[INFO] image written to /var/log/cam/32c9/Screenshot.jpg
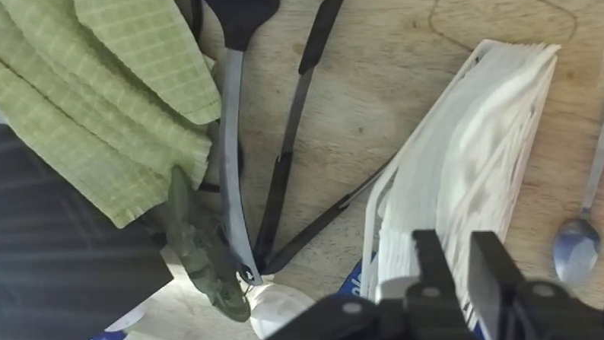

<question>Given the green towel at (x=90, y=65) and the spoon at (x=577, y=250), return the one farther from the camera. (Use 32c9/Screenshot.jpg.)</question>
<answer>It's the green towel.</answer>
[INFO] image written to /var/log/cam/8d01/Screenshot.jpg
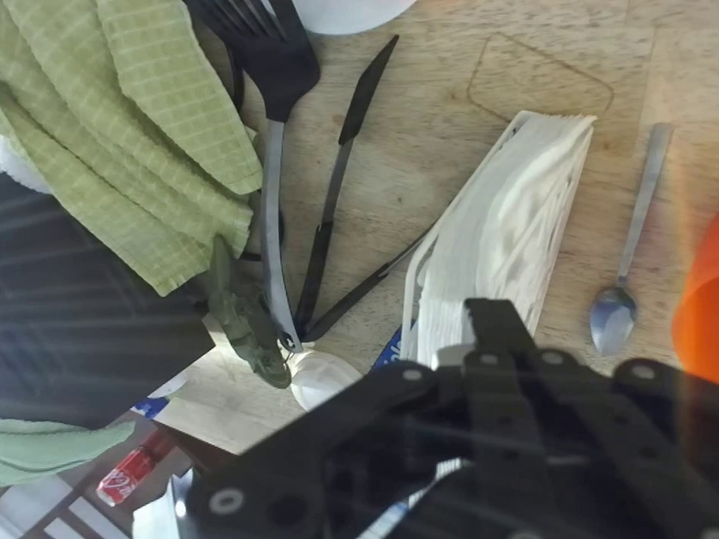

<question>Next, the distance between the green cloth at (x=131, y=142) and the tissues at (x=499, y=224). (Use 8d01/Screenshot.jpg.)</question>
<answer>They're about 0.293m apart.</answer>
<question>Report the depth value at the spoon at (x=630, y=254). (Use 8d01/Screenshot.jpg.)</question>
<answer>The camera is 0.312m from the spoon at (x=630, y=254).</answer>
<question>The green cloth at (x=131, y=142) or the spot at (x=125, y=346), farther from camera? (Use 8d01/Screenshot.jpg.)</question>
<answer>Probably the spot at (x=125, y=346).</answer>
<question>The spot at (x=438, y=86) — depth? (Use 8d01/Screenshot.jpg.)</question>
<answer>Maybe 0.319m.</answer>
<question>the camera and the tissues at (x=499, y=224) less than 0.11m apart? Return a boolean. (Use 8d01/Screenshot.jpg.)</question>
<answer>false</answer>
